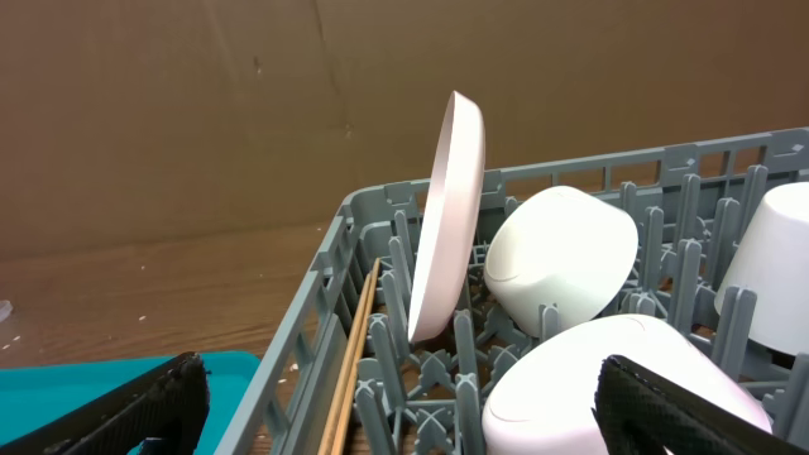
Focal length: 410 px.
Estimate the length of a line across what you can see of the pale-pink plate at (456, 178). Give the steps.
Real span ≈ 14.7 cm
Edge pixels: (429, 338), (471, 102)
Apparent span = √((471 − 429)² + (338 − 102)²) = 240 px
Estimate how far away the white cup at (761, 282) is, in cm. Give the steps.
Real span ≈ 8.5 cm
Edge pixels: (761, 201), (761, 343)
Apparent span = 343 − 201 = 142 px
Distance = focal length × real span / apparent span = 410 × 8.5 / 142 = 24.5 cm
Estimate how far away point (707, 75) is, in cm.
53.3
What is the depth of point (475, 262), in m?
0.447
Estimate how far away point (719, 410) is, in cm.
6.7
